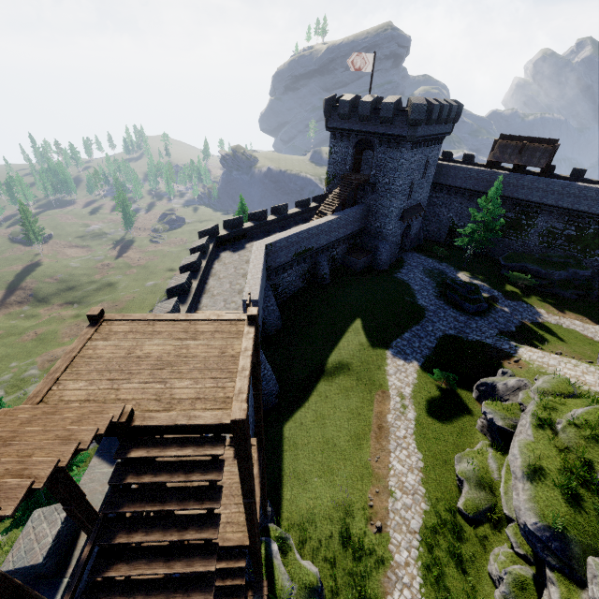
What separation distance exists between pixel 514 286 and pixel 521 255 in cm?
481

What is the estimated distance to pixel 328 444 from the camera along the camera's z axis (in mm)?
19141

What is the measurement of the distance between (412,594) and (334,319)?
19060 mm

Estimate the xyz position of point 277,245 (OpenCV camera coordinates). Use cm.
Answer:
(-191, -468, 2603)

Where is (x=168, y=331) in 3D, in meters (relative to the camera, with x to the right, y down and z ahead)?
(-3.17, 0.78, 7.27)

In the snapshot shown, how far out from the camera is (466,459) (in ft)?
54.5

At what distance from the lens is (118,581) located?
439 cm

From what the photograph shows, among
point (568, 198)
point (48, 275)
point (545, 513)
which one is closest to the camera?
point (545, 513)

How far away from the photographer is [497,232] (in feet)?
111

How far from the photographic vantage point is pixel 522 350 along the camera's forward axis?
22.0 meters

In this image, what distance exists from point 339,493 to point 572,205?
39365 millimetres

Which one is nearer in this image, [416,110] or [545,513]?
[545,513]

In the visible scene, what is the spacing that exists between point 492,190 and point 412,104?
12735 millimetres

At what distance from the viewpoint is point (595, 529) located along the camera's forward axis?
10.7m

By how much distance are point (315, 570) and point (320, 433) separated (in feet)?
24.5

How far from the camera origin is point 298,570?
42.2 feet

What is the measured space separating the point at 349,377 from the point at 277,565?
13208mm

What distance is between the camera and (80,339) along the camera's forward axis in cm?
687

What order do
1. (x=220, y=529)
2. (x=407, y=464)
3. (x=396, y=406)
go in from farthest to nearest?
(x=396, y=406), (x=407, y=464), (x=220, y=529)

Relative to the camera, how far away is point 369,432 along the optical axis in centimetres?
1916

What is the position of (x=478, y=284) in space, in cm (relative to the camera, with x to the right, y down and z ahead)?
(2022, -164, 3378)

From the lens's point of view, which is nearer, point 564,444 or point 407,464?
point 564,444

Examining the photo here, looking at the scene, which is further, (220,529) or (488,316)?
(488,316)
